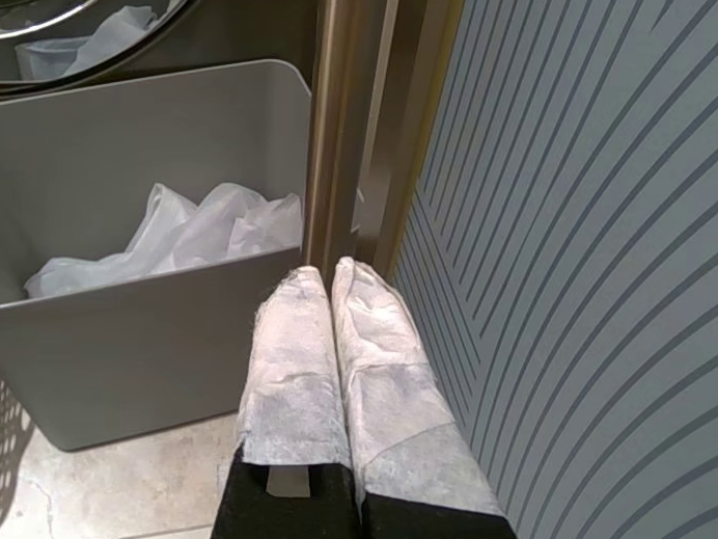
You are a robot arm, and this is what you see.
Q1. Quick one: depth of the striped panel @ x=695, y=300? Answer in m.
A1. 0.199

Q2. closer one? point x=481, y=422 / point x=587, y=476
A2. point x=587, y=476

Q3. i need the depth for point x=348, y=51
Answer in m.
A3. 0.259

